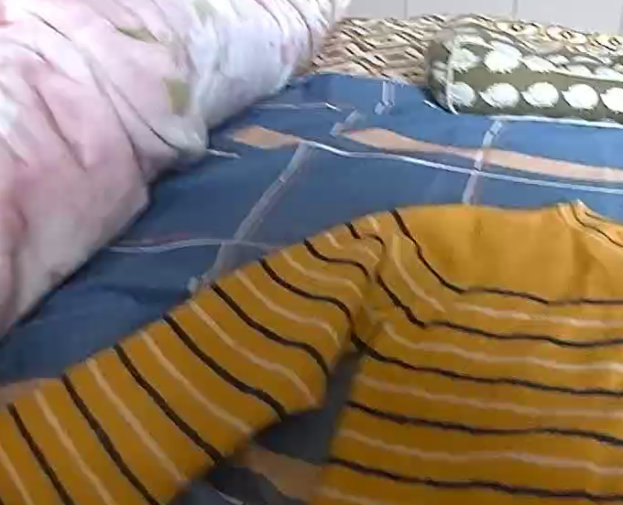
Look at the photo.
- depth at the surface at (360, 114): 68.4cm
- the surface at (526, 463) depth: 26.2cm
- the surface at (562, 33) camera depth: 118.8cm
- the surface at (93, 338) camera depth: 38.2cm
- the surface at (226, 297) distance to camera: 38.6cm
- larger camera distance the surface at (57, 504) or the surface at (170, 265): the surface at (170, 265)
